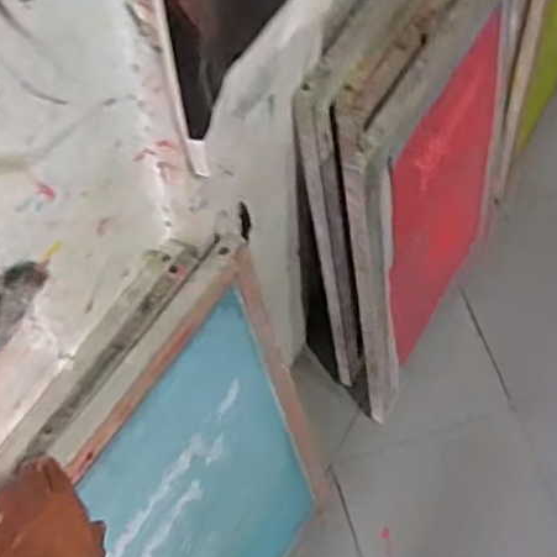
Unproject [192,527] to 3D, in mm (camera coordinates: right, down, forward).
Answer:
(-112, 332, 1041)

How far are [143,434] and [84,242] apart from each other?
222mm

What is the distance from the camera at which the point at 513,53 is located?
151.1 centimetres

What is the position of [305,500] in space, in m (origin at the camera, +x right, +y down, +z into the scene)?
(0.049, 0.389, 1.351)

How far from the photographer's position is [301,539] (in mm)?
1437

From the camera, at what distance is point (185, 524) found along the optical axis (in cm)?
102.1

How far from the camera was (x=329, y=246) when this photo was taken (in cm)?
124.6

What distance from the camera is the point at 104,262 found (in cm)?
83.1

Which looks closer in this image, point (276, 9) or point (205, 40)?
point (205, 40)

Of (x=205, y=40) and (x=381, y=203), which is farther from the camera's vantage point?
(x=381, y=203)

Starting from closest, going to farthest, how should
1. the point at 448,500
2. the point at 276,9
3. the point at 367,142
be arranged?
the point at 276,9
the point at 367,142
the point at 448,500

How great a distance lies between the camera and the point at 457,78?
118.6 cm

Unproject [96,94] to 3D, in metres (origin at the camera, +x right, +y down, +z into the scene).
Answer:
(-0.144, -0.148, 0.687)

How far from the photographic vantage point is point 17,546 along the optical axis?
62.1cm

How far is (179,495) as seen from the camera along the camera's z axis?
0.979 meters

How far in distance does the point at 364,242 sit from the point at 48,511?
582mm

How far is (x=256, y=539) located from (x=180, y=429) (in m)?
0.402

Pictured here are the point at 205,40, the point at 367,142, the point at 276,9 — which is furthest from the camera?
the point at 367,142

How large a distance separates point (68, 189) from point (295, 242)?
0.660 m

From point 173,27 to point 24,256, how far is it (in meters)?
0.226

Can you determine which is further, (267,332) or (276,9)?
(267,332)

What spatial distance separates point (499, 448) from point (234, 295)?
34.30 inches

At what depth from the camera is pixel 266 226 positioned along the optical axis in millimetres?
1103
